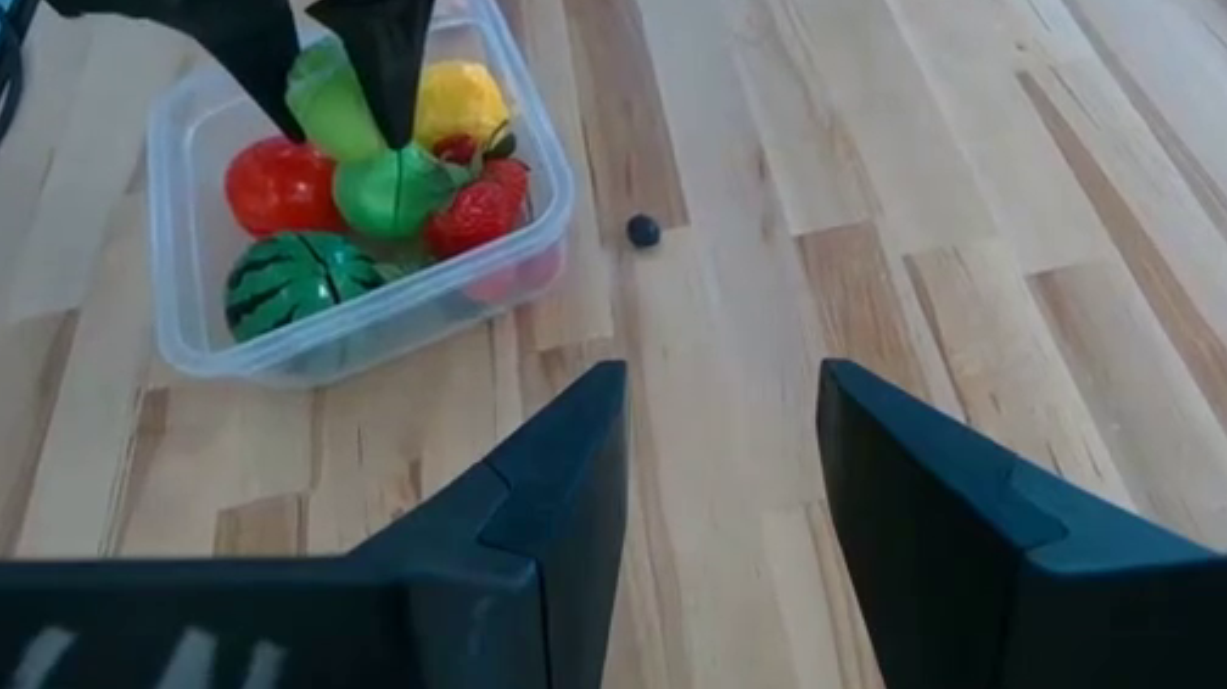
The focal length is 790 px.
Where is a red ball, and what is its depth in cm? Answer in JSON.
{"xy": [283, 171], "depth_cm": 36.4}
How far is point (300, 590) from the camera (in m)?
0.04
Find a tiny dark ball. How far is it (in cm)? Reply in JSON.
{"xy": [639, 227], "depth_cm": 38.0}
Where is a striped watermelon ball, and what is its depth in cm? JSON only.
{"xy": [305, 269], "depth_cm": 31.9}
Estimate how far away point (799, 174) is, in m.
0.39
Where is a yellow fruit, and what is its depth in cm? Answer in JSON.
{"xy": [461, 108], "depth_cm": 38.4}
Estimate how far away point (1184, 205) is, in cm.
36.0
